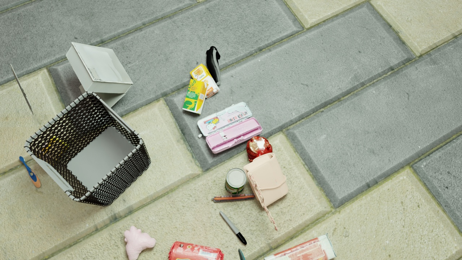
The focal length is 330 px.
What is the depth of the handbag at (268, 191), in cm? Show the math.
Edges: (245, 164), (277, 229)
Physical size ≈ 22.8 cm
Apparent size = √((277 - 245)² + (229 - 164)²) = 72 px
Depth = focal length · physical size / apparent size = 330 · 22.8 / 72 = 104.5 cm
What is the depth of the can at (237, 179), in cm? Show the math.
Edges: (235, 168), (235, 194)
Physical size ≈ 8.8 cm
Apparent size = 194 - 168 = 26 px
Depth = focal length · physical size / apparent size = 330 · 8.8 / 26 = 111.7 cm
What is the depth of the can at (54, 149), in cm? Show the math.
Edges: (43, 142), (64, 153)
Physical size ≈ 8.1 cm
Apparent size = √((64 - 43)² + (153 - 142)²) = 24 px
Depth = focal length · physical size / apparent size = 330 · 8.1 / 24 = 111.4 cm
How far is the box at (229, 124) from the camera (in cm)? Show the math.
Edges: (205, 141), (255, 119)
Physical size ≈ 19.7 cm
Apparent size = √((255 - 205)² + (141 - 119)²) = 55 px
Depth = focal length · physical size / apparent size = 330 · 19.7 / 55 = 118.2 cm
